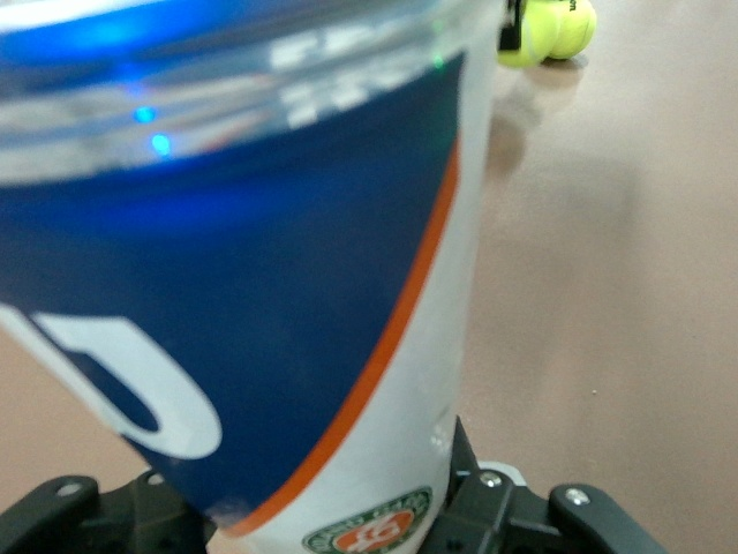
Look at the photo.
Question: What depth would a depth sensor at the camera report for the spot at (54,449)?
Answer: 217 millimetres.

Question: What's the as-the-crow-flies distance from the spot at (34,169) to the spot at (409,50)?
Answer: 43 millimetres.

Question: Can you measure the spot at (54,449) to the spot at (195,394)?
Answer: 211 millimetres.

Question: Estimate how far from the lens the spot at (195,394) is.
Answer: 64 millimetres.

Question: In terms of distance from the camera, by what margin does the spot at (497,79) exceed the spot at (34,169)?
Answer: 459 millimetres.

